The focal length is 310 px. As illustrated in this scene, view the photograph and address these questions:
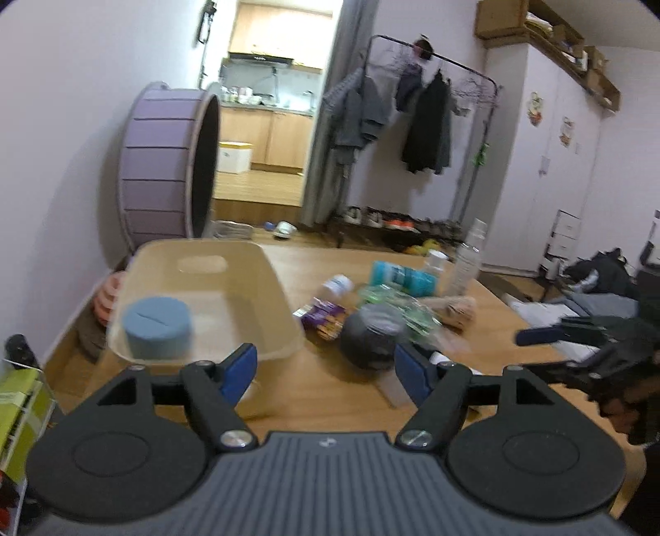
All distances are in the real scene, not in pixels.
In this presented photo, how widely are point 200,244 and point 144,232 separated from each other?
2.899ft

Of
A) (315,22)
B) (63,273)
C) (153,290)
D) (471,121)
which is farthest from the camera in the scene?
(315,22)

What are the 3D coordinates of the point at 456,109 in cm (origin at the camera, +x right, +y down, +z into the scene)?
(88.4, -114.2, 174.2)

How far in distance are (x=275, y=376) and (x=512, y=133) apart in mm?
2273

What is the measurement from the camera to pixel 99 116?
0.77m

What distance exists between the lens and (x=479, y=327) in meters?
0.40

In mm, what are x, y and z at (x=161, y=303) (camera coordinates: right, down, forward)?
(-115, 18, 192)

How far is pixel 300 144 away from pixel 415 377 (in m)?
3.61

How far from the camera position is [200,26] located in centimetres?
151.3

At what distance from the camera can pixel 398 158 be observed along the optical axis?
210.4 cm

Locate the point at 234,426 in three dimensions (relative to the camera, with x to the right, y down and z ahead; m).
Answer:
(-0.022, 0.035, 0.063)

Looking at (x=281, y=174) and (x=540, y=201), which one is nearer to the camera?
(x=540, y=201)

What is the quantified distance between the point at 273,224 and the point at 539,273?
7.559ft

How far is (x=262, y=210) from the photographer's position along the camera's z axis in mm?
2181

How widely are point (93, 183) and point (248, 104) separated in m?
2.75

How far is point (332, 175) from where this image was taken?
6.488ft

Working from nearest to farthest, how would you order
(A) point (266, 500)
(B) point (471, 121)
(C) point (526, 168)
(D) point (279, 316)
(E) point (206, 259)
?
(A) point (266, 500), (D) point (279, 316), (E) point (206, 259), (C) point (526, 168), (B) point (471, 121)

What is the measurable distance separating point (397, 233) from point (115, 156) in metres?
1.77

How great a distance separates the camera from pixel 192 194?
1.62 m

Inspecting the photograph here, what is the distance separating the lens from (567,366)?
0.17 m

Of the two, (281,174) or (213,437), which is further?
(281,174)

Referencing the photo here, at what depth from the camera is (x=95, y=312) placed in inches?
33.05

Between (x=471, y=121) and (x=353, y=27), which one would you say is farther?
(x=471, y=121)
